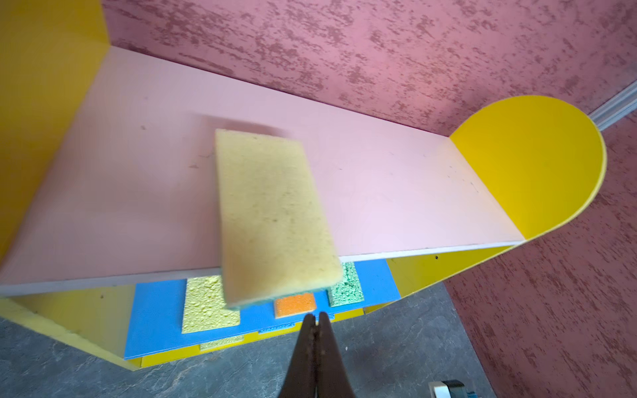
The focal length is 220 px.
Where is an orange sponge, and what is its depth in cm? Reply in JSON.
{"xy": [290, 305], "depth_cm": 37.9}
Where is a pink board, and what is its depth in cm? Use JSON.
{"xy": [120, 223], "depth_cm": 12.5}
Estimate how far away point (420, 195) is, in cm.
26.9
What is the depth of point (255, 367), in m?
0.445
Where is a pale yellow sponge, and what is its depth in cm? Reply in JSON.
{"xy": [277, 252], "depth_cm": 13.1}
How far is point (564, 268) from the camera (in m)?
0.578
